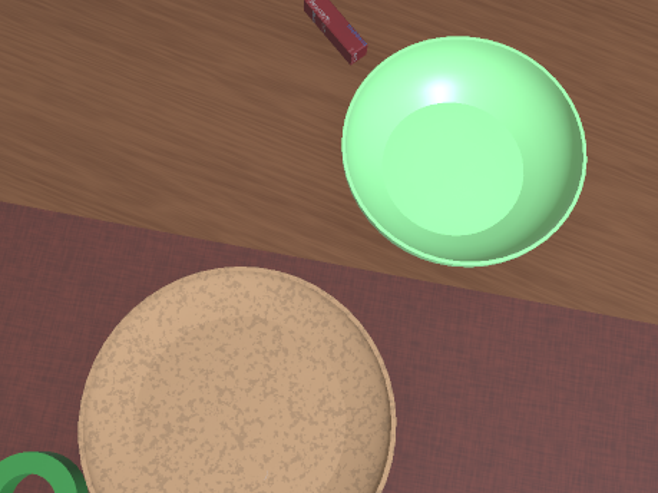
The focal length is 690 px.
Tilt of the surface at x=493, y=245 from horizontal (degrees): 40
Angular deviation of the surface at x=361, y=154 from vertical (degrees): 49
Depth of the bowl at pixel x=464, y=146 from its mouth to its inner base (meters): 0.032
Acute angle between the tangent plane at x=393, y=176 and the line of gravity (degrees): 90
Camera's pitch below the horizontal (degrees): 74
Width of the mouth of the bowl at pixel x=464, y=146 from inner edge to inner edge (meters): 0.138
